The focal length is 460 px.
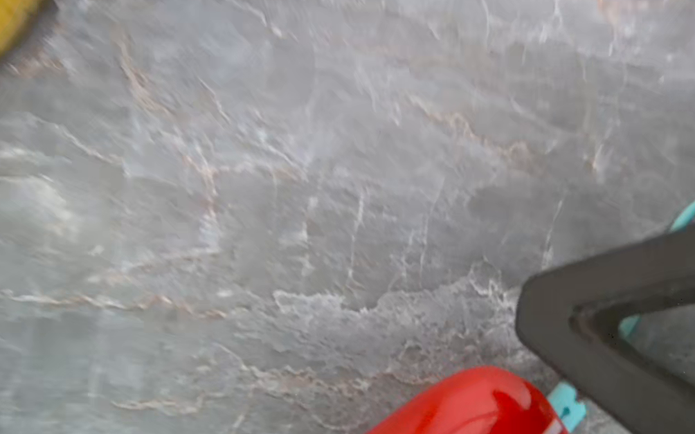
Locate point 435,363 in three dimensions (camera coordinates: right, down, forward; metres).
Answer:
(0.027, 0.042, 0.136)

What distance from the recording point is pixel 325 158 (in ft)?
0.516

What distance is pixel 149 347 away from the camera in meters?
0.142

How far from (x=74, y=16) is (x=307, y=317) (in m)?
0.118

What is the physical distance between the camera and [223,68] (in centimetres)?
16.8

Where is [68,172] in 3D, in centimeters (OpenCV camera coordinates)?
(-8.0, -1.1, 15.9)

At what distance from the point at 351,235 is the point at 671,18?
0.493 ft

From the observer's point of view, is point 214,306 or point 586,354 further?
point 214,306

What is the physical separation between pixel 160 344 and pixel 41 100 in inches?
3.17

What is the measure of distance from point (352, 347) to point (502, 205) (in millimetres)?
66

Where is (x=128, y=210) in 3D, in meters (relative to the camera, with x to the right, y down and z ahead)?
(-0.063, -0.001, 0.154)

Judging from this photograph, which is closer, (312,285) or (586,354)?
(586,354)

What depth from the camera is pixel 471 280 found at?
14.3cm

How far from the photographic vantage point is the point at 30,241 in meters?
0.153

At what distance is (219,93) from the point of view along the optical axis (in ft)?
0.542

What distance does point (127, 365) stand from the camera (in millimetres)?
141

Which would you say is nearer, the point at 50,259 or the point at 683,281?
the point at 683,281

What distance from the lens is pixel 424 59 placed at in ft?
0.549

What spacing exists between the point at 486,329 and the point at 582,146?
0.235 feet

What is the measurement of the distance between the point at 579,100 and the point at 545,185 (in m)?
0.035

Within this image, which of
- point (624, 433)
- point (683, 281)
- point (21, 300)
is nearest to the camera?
point (683, 281)

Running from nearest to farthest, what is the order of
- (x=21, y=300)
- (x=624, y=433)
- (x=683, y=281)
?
1. (x=683, y=281)
2. (x=624, y=433)
3. (x=21, y=300)

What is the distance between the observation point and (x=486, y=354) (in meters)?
0.136
